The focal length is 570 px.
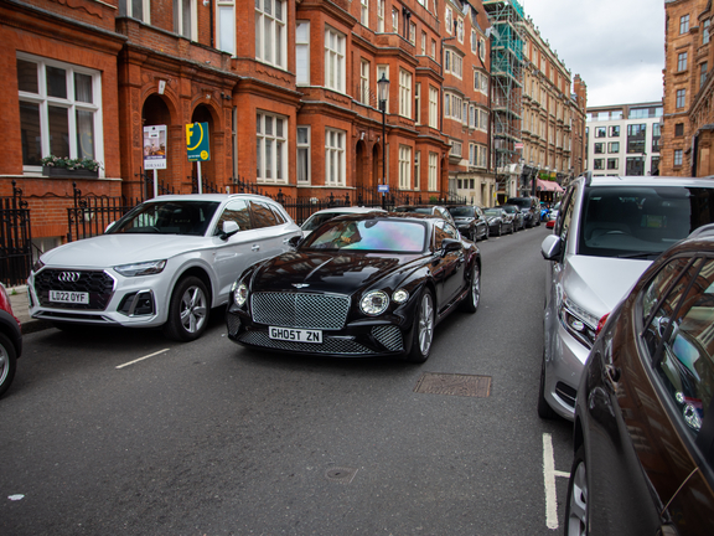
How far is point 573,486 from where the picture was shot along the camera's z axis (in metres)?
2.41

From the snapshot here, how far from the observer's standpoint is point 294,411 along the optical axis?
15.0 feet

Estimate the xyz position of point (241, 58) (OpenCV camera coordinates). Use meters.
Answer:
(-3.84, -6.91, 18.81)

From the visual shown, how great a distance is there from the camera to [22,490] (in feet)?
10.9

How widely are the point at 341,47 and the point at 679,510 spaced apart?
26.0m

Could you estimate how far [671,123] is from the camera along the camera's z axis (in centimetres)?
6691

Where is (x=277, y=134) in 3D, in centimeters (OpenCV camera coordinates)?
(-295, -492, 2097)

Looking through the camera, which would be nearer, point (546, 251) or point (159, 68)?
point (546, 251)

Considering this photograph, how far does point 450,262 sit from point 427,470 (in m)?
3.99

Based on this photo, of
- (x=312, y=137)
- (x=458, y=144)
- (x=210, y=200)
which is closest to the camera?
(x=210, y=200)

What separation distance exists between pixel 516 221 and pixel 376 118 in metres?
10.3

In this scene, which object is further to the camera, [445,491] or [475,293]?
[475,293]

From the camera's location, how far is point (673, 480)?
4.69ft

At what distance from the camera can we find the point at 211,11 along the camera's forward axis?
18.0 metres

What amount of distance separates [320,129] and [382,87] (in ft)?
9.93

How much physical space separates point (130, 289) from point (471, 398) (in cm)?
380

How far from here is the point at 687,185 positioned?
5361mm

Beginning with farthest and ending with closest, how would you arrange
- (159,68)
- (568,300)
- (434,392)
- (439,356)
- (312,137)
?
(312,137), (159,68), (439,356), (434,392), (568,300)

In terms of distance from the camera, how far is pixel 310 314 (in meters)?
5.45

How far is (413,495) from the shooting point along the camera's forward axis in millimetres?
3259

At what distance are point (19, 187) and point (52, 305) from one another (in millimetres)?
6877

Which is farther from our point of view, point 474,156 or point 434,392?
point 474,156

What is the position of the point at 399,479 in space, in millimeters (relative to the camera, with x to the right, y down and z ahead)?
(259, 1278, 3443)
